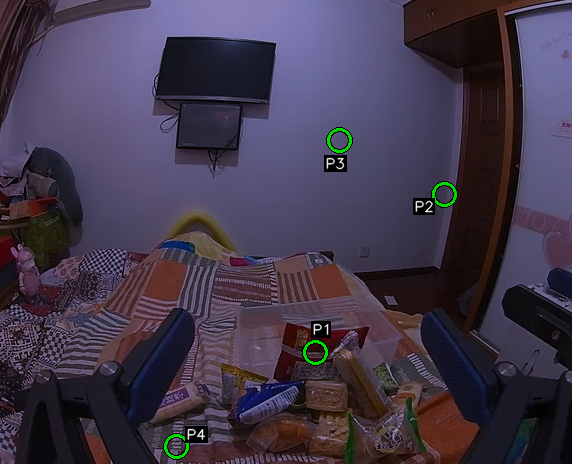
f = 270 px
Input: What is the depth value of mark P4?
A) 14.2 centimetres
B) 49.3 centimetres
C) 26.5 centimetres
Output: C
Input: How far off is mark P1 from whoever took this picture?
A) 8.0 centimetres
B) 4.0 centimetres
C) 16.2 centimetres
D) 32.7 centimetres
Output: D
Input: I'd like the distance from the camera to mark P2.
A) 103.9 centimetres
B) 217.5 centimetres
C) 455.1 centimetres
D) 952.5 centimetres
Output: B
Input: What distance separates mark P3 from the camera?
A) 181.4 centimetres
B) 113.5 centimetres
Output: A
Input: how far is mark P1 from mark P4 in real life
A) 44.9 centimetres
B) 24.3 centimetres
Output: B
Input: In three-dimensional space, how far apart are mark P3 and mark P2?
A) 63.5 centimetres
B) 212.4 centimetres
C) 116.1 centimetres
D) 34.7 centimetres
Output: C
